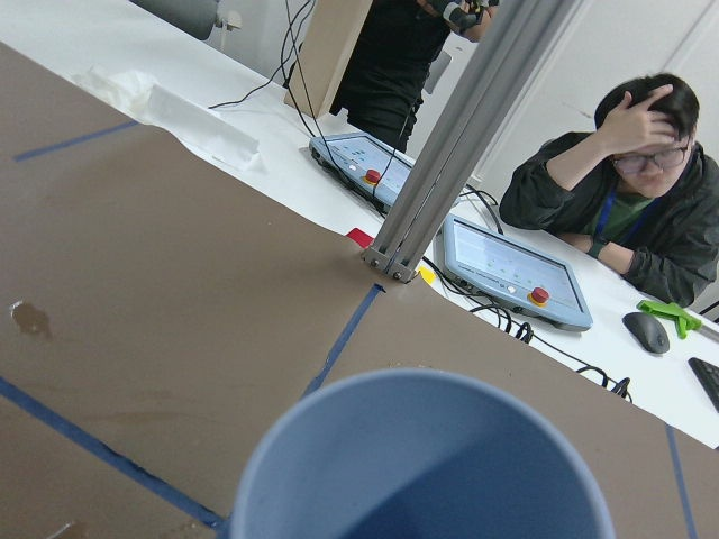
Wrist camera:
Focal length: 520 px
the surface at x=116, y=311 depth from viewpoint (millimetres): 450
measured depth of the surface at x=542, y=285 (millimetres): 979
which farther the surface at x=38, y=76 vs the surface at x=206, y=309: surface at x=38, y=76
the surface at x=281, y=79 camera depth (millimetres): 1388
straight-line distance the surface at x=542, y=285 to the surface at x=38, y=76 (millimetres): 876
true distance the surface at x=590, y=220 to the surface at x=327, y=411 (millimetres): 1268
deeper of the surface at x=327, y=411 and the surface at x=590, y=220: surface at x=590, y=220
